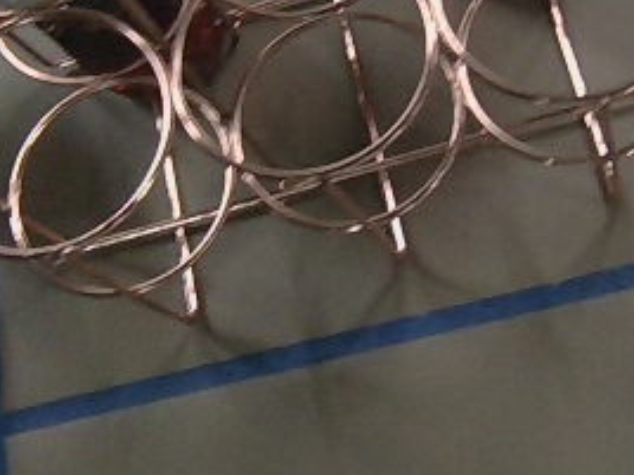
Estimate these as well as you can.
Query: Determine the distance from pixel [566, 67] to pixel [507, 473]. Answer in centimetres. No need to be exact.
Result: About 16 cm.
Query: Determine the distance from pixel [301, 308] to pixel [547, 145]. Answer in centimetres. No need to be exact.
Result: About 12 cm.
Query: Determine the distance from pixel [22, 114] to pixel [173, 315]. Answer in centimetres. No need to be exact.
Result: About 12 cm.
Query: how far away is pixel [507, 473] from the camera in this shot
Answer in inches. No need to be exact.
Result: About 16 in.
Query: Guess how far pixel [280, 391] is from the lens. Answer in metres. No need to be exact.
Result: About 0.44 m.
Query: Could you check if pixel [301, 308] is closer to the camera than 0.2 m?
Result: No.
